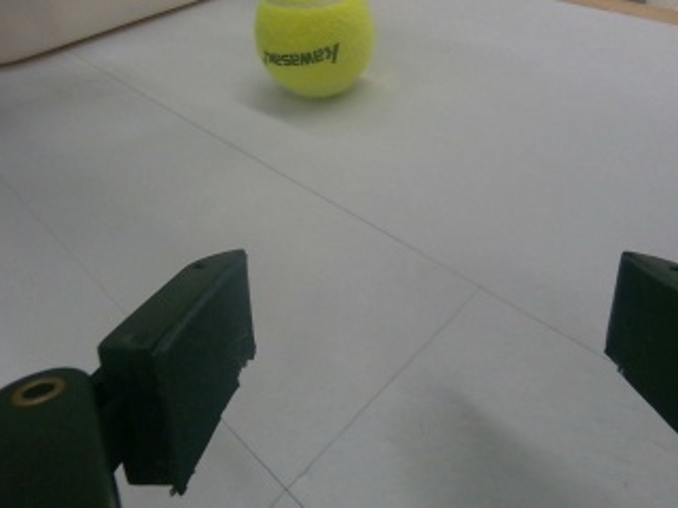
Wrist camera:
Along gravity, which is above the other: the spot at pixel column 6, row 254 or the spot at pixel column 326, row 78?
the spot at pixel column 326, row 78
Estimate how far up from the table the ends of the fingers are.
approx. 4.6 centimeters
